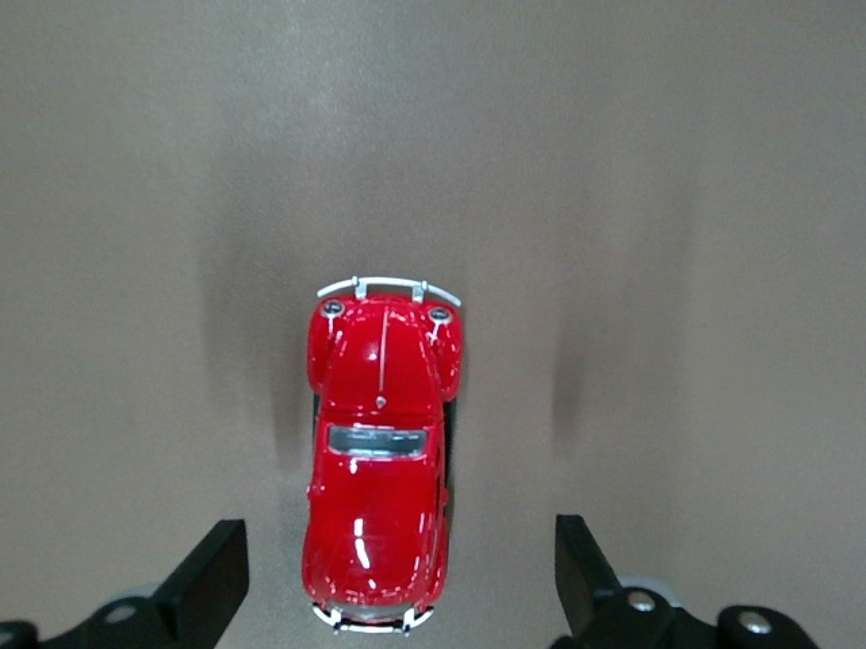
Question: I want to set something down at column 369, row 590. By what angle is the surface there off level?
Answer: 6°.

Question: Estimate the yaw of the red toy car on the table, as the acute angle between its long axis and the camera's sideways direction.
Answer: 89°.

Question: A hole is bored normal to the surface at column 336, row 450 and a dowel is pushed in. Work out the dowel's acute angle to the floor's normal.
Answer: 16°.

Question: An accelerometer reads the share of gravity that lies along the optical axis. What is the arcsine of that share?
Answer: 82°.

